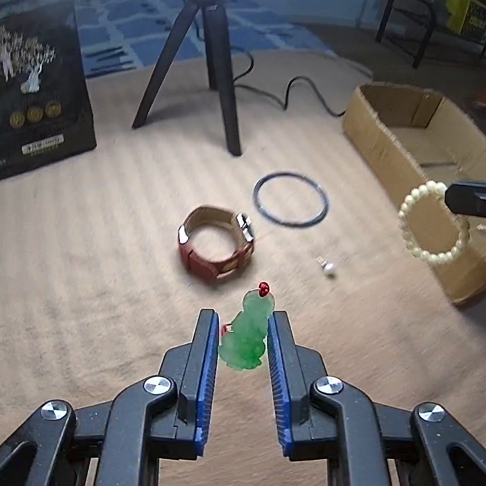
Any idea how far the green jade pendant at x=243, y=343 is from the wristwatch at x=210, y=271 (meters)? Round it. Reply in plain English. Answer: A string stretched from the green jade pendant at x=243, y=343 to the wristwatch at x=210, y=271 would measure 0.13m.
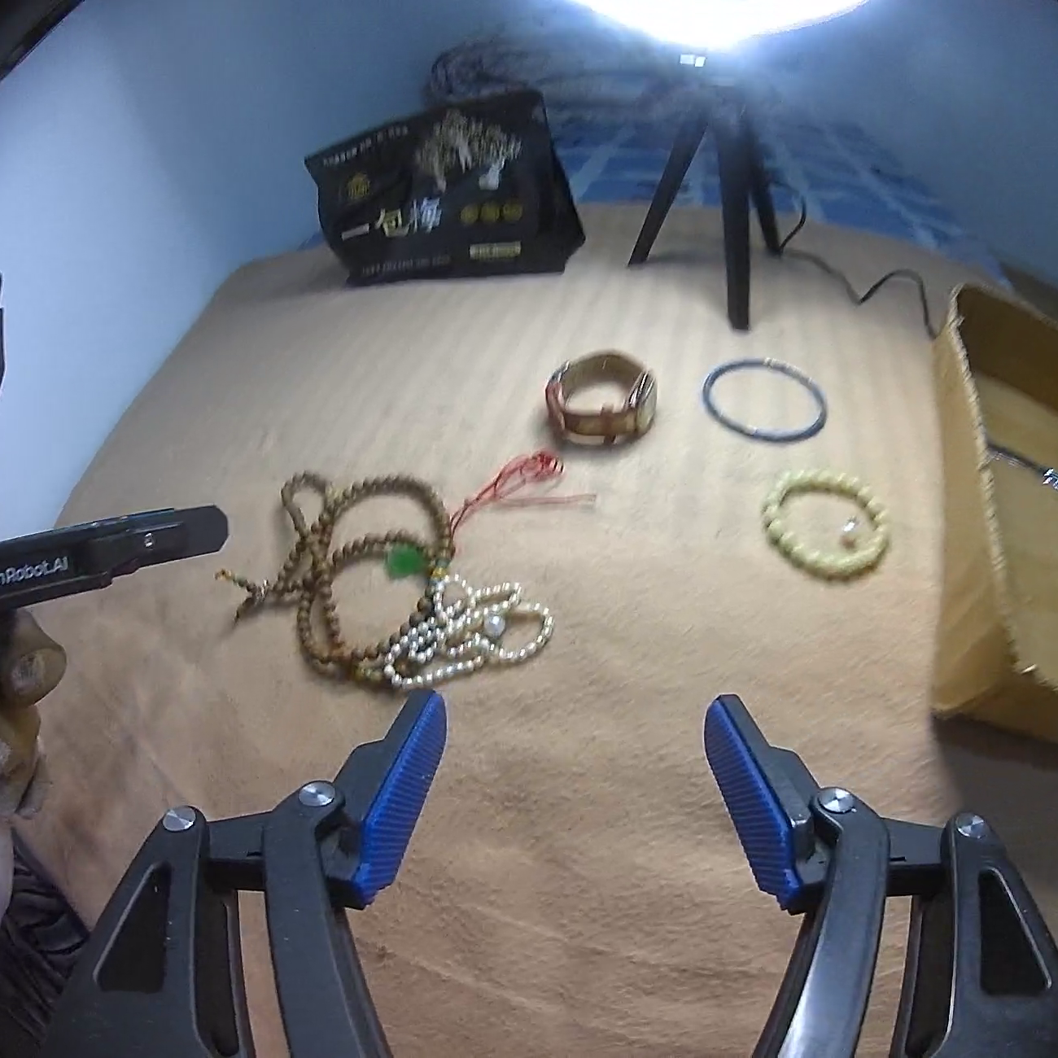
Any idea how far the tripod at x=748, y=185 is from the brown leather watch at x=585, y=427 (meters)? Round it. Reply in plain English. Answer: A string stretched from the tripod at x=748, y=185 to the brown leather watch at x=585, y=427 would measure 0.21m.
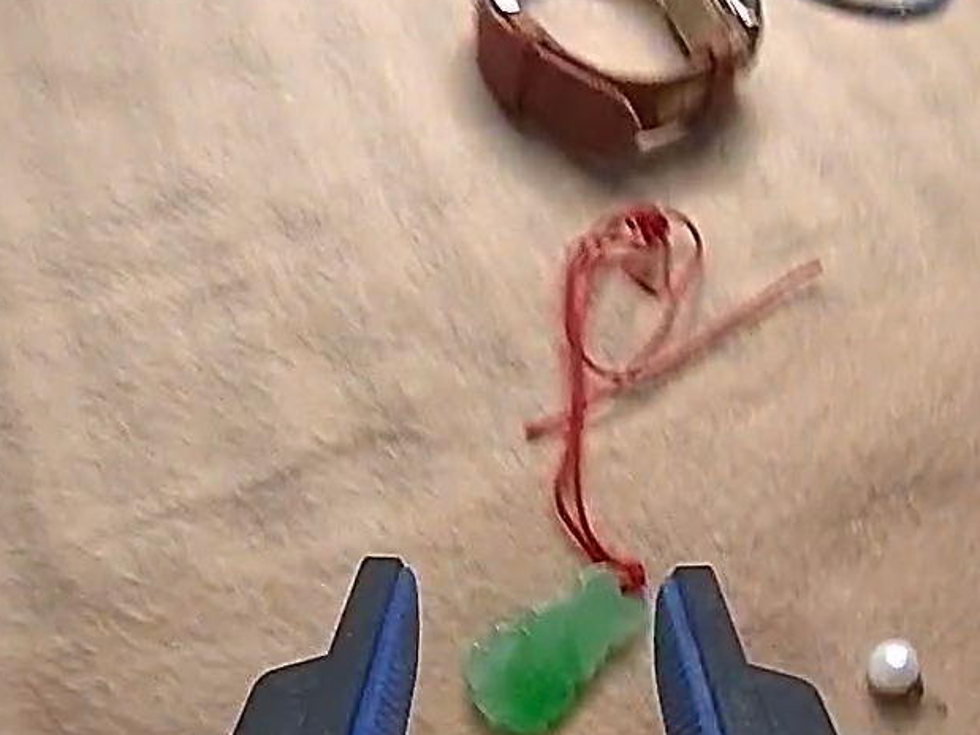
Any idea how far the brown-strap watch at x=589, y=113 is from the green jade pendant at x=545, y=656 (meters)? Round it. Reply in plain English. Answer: A string stretched from the brown-strap watch at x=589, y=113 to the green jade pendant at x=545, y=656 would measure 0.10m.
